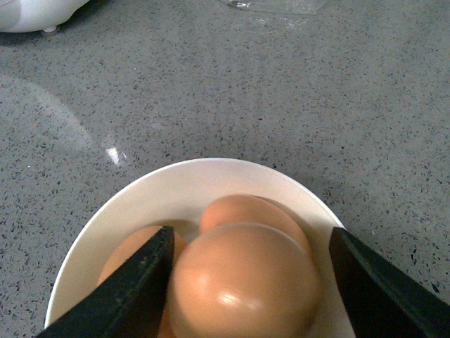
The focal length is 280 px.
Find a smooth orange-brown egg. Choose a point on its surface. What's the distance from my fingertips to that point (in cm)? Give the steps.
Where the fingertips would meet: at (247, 235), depth: about 10.0 cm
Smooth orange-brown egg: at (233, 208), depth: about 12.3 cm
Ahead = object depth - fingertip depth = 12.3 - 10.0 = 2.3 cm
Right of the fingertips: about -0.4 cm
Down from the fingertips: about -0.7 cm
Total distance = sqrt(ahead^2 + right^2 + down^2) = sqrt(2.3^2 + (-0.4)^2 + (-0.7)^2) = 2.4 cm
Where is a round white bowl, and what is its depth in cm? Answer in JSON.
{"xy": [172, 195], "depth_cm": 13.4}
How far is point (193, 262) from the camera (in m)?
0.09
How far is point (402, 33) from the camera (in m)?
0.26
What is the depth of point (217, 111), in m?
0.21
